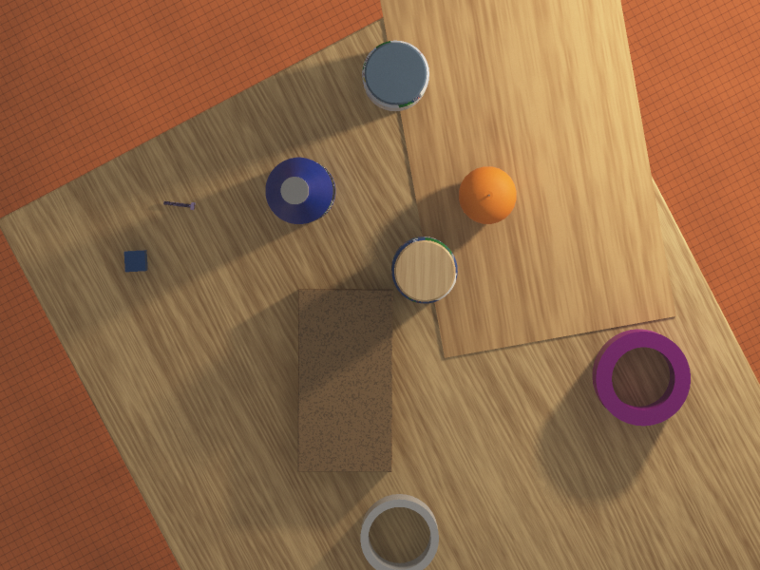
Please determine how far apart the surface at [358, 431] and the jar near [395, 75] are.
~0.44 m
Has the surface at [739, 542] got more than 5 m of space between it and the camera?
nope
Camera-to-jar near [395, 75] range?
~2.53 m
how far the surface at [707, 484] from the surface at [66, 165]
~1.21 m
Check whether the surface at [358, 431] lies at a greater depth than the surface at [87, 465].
nope
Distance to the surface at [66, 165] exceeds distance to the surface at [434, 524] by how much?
~0.75 m
